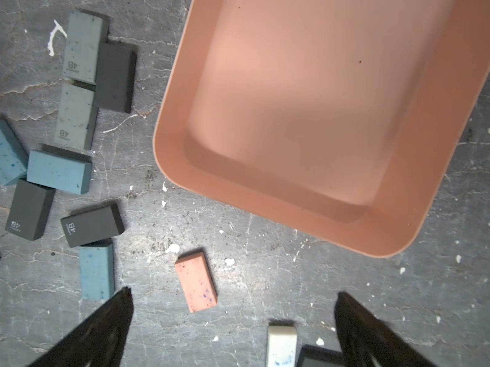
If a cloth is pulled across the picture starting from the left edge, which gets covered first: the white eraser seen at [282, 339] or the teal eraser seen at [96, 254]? The teal eraser.
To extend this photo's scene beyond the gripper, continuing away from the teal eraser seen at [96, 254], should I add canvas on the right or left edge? Right.
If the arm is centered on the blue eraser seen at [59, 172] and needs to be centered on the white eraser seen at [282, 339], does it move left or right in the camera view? Right.
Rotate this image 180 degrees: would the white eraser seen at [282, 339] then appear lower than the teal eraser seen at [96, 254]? No.
